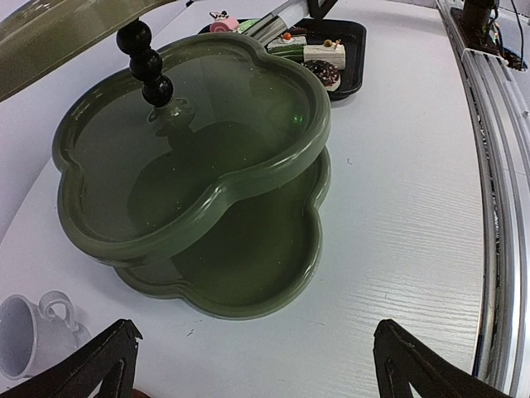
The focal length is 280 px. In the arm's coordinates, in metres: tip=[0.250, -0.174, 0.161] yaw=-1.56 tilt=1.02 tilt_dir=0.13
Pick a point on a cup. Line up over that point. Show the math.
Cup: at (37, 339)
Where the gripper would land: (293, 348)
Offset right in the picture ~ -0.210 m
Offset up in the picture ~ -0.021 m (as if seen from straight overhead; perspective puts the point's pixel above the landing spot)
Picture right, in the arm's axes = (cos(yaw), sin(yaw)) = (cos(-1.56), sin(-1.56)) = (0.011, -1.000)
Picture up, in the arm's axes = (-sin(yaw), cos(yaw)) = (1.000, 0.011)
Move = offset right * picture right + offset up * picture up = -0.210 * (0.011, -1.000) + (-0.021) * (1.000, 0.011) = (-0.023, 0.210) m
New position = tip + move = (0.250, -0.174) + (-0.023, 0.210) = (0.227, 0.036) m
Length of the move = sqrt((-0.023)**2 + 0.210**2) = 0.211 m
Lined up to begin with (within 0.02 m)? 0.211 >= 0.02, so no
